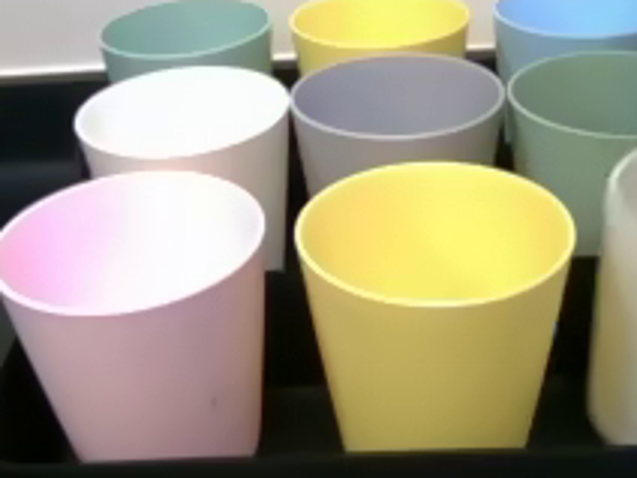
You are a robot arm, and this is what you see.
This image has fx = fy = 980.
Q1. Along the viewing direction, how far away is point (425, 184)?
A1. 29.8 cm

Q2. What is the depth separation between point (73, 359) and point (380, 148), the farther of the two?
A2. 7.6 cm

Q3. Find the distance between point (73, 287) and the camera.
A3. 29.4 cm

Q4. What's the range from the camera to point (1, 103)?
A4. 51.3 cm

Q5. Tell which is farther away: point (154, 413) or point (620, 43).
A5. point (620, 43)

Q6. Please give distance of point (380, 148) from point (1, 103).
A6. 26.4 cm

Q7. Distance between point (73, 359) and point (73, 287) please
A7. 4.6 cm

